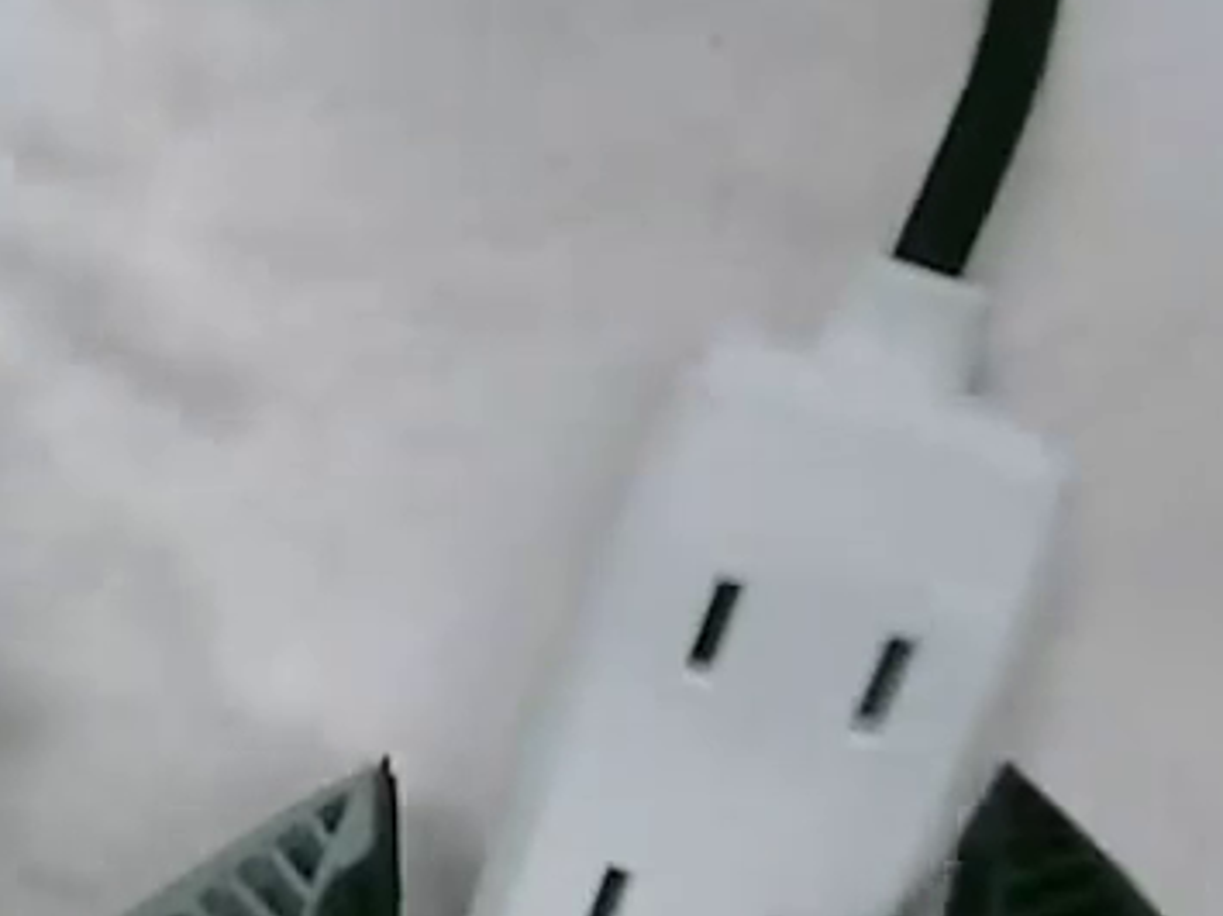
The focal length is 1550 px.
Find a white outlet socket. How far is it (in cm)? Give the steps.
Position in the image: (763, 742)
Edge pixels: (593, 575), (988, 729)
Size in the image = sqrt((988 - 593)**2 + (729 - 575)**2) = 424 px
Physical size ~ 3.3 cm
Distance from the camera = focal length * physical size / size in the image = 1550 * 3.3 / 424 = 12.1 cm
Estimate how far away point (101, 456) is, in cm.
13.4
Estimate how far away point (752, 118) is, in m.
0.119
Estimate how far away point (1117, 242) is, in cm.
11.7
